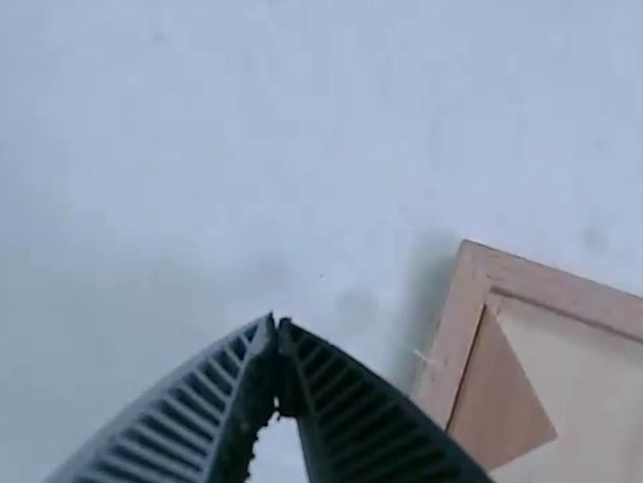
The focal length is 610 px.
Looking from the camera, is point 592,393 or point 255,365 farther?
point 592,393

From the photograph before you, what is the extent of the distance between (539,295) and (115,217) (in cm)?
12.1

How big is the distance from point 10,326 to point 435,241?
12.3 centimetres

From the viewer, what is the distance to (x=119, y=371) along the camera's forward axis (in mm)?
169

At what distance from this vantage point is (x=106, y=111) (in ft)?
0.600

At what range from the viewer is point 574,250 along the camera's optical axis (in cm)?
16.6

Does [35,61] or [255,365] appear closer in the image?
[255,365]

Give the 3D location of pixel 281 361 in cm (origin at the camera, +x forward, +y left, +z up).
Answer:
(12.0, 0.8, -2.4)

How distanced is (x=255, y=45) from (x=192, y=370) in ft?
0.360

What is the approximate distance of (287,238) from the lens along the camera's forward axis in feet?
0.564

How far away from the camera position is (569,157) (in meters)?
0.170

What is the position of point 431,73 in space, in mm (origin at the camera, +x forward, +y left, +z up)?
(177, -32, 49)

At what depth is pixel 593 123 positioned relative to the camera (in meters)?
0.171

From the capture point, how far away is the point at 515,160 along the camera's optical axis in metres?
0.171

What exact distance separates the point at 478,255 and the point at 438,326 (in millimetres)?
22

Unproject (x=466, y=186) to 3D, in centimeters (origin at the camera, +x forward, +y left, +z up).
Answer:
(17.1, -4.0, 1.5)

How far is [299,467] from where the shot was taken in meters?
0.163

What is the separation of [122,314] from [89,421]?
0.030 m

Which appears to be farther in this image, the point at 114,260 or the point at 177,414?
the point at 114,260

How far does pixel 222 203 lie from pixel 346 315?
0.157 feet

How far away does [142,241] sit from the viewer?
0.574 ft
